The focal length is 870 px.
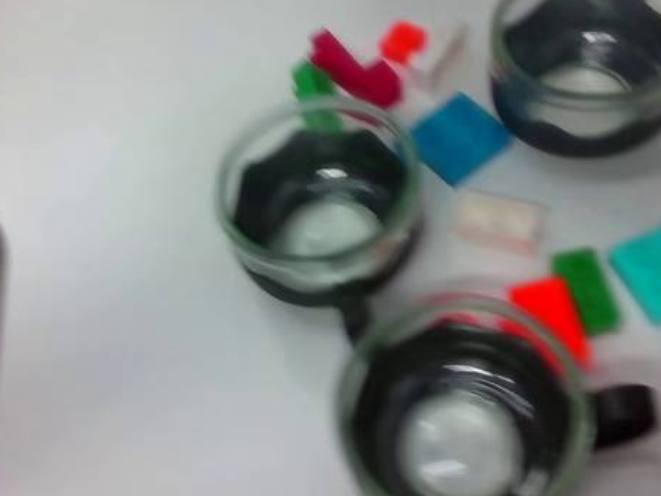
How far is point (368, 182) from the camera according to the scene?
0.35 m

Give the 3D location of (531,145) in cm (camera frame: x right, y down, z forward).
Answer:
(8.1, -4.2, 36.1)

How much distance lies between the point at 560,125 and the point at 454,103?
5.4cm

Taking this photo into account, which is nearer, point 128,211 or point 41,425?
point 41,425

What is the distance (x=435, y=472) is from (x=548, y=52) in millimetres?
181

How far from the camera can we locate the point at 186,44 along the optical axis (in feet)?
1.40

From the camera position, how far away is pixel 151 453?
32.2 cm

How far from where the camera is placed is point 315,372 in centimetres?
32.8

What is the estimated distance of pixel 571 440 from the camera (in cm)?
27.2

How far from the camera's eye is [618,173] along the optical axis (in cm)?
35.1

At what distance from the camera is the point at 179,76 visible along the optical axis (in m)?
0.41

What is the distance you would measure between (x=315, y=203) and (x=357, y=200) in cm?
1.7

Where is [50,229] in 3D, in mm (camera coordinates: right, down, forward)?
(-123, -8, 381)

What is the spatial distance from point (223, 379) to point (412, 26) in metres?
0.18

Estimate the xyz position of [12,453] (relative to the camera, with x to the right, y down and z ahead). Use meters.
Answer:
(-0.120, 0.077, 0.330)

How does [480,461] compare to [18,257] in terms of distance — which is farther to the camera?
[18,257]

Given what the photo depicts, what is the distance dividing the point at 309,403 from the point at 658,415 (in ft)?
0.38

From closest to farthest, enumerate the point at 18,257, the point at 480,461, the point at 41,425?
the point at 480,461 → the point at 41,425 → the point at 18,257

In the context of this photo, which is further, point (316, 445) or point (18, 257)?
point (18, 257)

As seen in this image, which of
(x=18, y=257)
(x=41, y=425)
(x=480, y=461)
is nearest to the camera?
(x=480, y=461)

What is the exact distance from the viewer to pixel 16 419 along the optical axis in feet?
1.11

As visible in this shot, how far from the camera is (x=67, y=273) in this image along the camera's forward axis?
368 millimetres

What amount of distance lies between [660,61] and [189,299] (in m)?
0.21
